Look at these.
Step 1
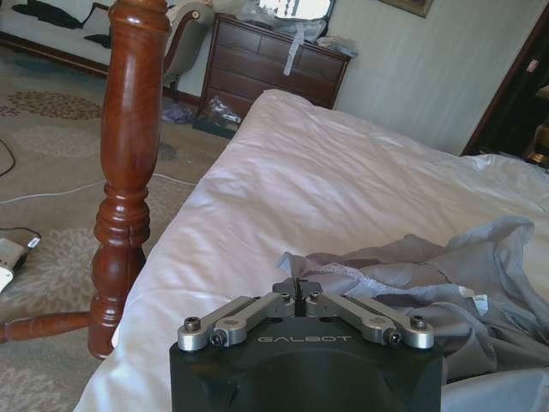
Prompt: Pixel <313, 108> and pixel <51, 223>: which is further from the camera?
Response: The farther one is pixel <313, 108>.

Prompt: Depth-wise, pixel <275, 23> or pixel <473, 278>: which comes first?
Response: The closer one is pixel <473, 278>.

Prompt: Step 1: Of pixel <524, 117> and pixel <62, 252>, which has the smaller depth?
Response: Closer: pixel <62, 252>

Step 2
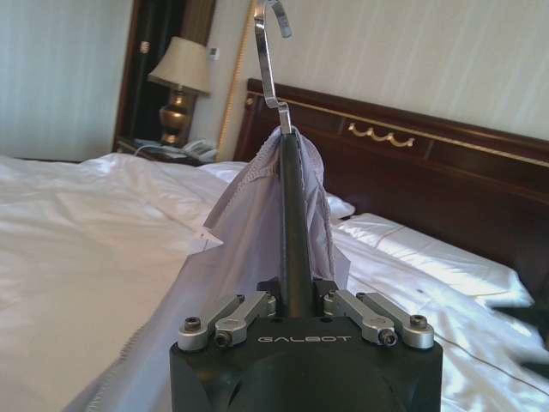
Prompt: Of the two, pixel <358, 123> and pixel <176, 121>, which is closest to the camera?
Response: Should be pixel <358, 123>.

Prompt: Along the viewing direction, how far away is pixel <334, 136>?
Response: It's 6.2ft away.

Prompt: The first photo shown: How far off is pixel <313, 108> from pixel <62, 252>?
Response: About 3.8ft.

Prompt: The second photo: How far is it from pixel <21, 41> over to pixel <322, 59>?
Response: About 8.0ft.

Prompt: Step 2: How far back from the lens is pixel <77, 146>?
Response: Its depth is about 10.7ft.

